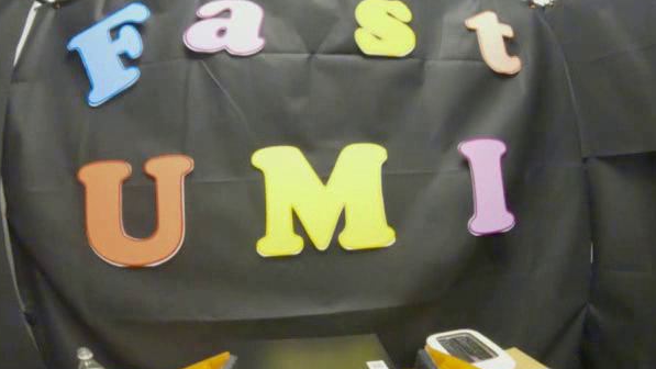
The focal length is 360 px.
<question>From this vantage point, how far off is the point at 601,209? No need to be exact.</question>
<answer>Estimated at 0.95 metres.</answer>
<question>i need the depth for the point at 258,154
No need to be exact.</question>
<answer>That's 0.90 metres.</answer>
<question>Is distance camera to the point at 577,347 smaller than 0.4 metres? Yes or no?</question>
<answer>No</answer>
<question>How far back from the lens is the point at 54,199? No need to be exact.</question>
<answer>Depth: 0.75 metres.</answer>
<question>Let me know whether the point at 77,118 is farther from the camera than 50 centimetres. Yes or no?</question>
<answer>Yes</answer>
